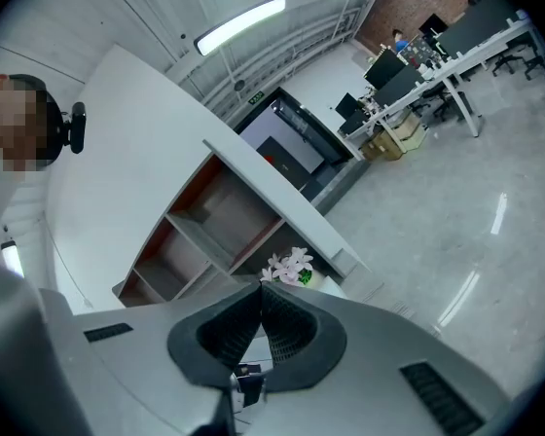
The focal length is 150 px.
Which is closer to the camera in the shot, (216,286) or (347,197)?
(216,286)

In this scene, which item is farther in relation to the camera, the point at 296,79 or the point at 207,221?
the point at 296,79

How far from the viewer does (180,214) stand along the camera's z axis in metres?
0.463

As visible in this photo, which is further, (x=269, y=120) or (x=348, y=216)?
(x=269, y=120)

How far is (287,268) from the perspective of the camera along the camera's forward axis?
42.2cm

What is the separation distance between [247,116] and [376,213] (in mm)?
3345

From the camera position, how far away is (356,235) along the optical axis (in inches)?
70.41

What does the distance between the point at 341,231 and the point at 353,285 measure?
1.935 metres

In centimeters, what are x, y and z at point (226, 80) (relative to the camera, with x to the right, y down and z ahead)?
(-67.4, -208.4, 164.0)

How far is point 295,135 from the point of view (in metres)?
3.501

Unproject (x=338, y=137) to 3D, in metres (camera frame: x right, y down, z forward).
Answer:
(1.563, -1.865, 3.037)

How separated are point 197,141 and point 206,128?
6.2 cm

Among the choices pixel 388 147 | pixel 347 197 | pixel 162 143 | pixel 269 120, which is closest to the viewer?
pixel 162 143

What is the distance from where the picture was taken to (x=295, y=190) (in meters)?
0.522

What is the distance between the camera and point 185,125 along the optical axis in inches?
18.62

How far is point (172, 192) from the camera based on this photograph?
0.516 meters

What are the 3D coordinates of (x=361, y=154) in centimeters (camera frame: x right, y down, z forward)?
(214.0, -149.5, 305.4)

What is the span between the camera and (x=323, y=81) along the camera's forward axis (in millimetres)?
2728

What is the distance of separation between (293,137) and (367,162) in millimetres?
1909

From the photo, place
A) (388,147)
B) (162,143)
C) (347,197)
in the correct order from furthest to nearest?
(347,197) → (388,147) → (162,143)

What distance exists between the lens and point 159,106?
0.451 meters

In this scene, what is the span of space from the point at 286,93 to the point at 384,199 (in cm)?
317.4

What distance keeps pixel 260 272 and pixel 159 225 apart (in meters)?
0.405
